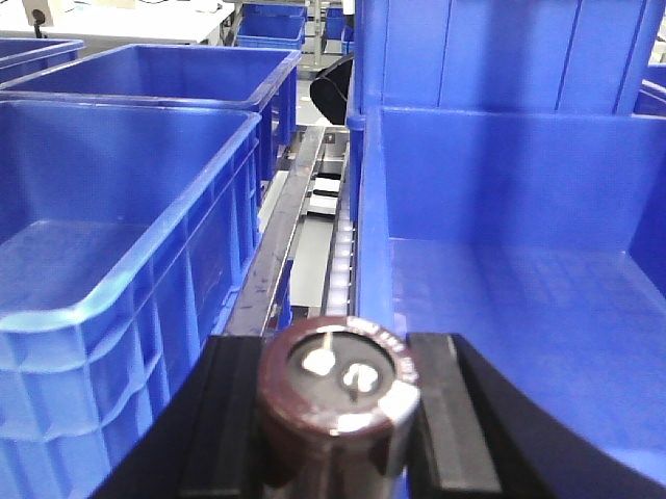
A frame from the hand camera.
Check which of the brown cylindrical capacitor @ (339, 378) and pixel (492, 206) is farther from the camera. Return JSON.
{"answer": "pixel (492, 206)"}
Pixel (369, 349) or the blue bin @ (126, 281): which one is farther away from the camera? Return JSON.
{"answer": "blue bin @ (126, 281)"}
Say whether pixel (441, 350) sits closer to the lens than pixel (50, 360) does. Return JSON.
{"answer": true}
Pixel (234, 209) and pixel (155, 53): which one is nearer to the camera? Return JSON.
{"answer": "pixel (234, 209)"}
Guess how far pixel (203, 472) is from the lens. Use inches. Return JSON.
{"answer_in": 2.9}
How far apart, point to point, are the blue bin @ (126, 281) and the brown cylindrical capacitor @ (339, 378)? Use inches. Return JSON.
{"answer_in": 8.3}
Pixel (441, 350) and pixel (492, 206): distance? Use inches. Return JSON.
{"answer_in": 21.0}
